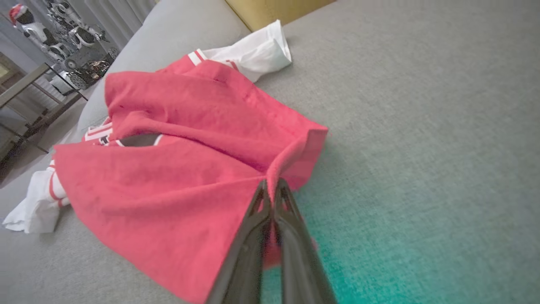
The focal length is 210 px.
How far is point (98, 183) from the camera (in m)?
0.152
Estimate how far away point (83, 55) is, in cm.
247.6
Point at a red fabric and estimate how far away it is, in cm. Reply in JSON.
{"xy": [160, 196], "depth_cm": 12.6}
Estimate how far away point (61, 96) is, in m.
2.621
